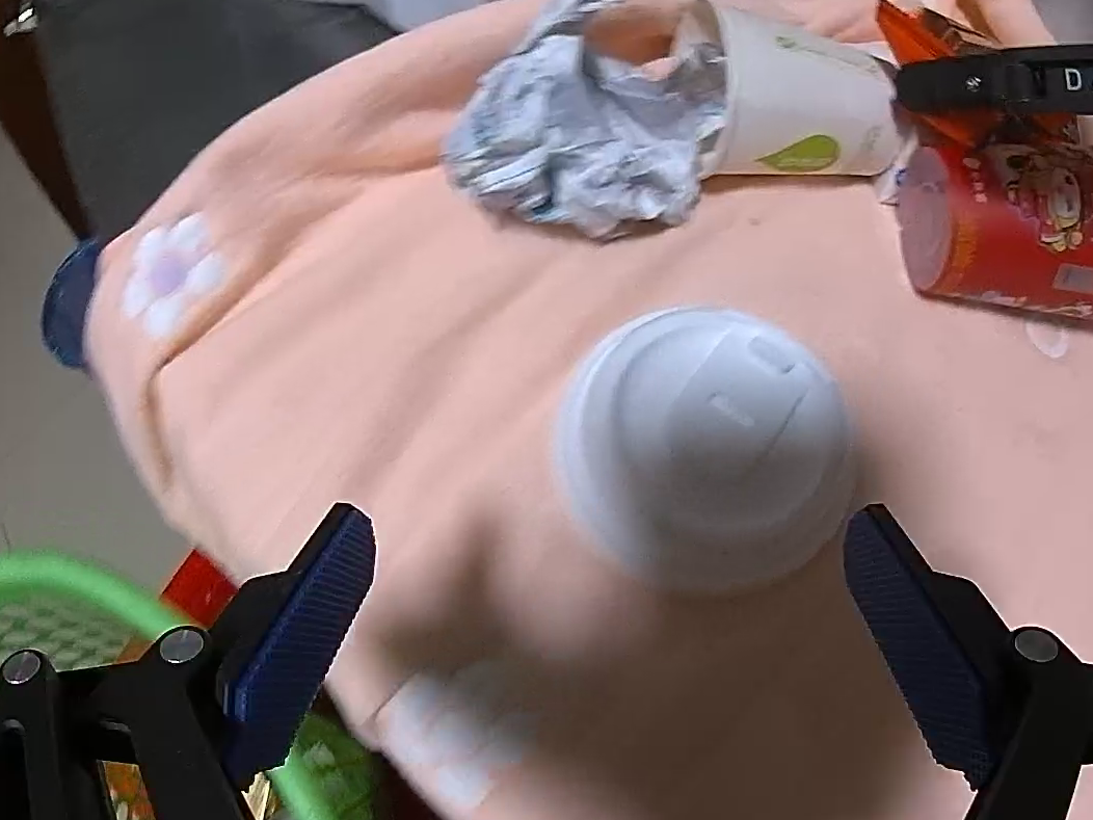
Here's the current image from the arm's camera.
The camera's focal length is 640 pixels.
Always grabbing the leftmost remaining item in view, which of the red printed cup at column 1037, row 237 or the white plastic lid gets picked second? The red printed cup
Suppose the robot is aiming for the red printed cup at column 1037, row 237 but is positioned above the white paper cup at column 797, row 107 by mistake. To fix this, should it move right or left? Right
